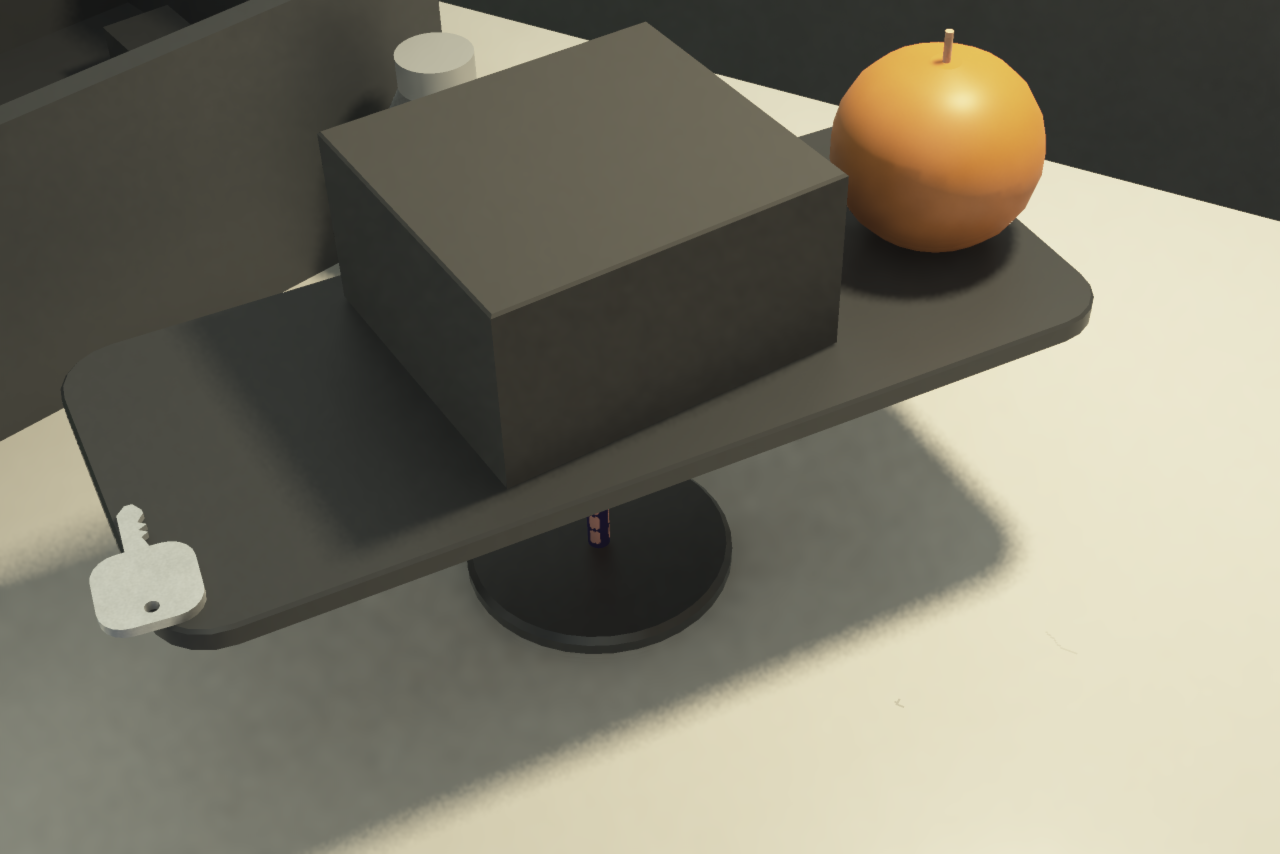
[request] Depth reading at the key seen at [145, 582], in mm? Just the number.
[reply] 451
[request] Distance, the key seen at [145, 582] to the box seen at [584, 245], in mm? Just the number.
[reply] 143
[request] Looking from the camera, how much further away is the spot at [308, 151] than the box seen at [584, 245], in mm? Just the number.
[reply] 221
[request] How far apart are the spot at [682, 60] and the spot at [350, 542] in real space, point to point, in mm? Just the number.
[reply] 178
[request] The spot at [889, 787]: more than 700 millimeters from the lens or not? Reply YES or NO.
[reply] NO
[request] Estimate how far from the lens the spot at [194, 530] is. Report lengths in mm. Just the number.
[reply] 469
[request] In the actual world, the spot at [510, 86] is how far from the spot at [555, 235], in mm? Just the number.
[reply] 77
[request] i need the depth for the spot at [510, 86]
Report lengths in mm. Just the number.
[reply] 518
